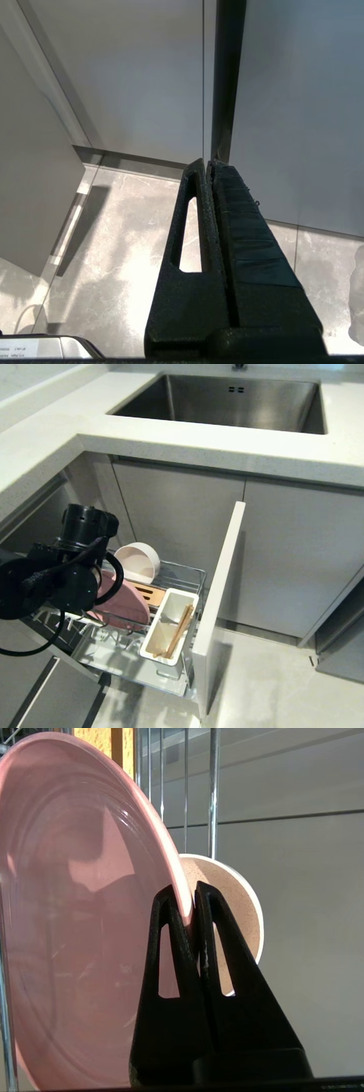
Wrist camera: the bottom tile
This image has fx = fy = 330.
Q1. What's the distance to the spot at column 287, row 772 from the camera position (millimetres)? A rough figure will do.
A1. 358mm.

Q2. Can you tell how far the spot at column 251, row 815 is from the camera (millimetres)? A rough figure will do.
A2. 395mm.

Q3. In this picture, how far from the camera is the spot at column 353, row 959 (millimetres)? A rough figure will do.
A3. 328mm.

